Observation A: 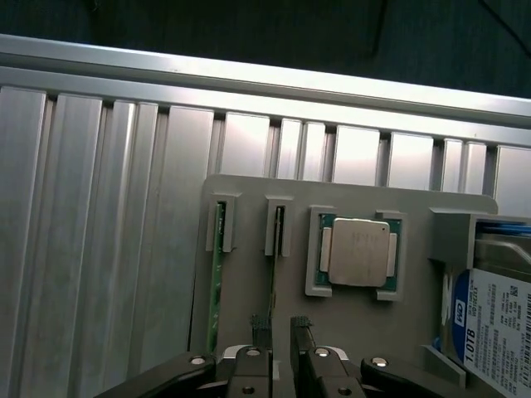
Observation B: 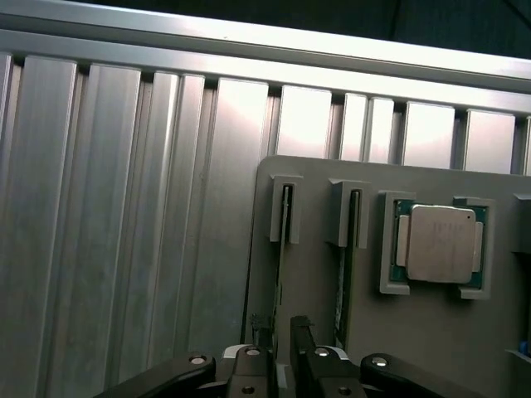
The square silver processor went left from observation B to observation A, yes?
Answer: yes
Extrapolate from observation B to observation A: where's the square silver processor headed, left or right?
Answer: left
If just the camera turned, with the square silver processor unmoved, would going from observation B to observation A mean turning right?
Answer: yes
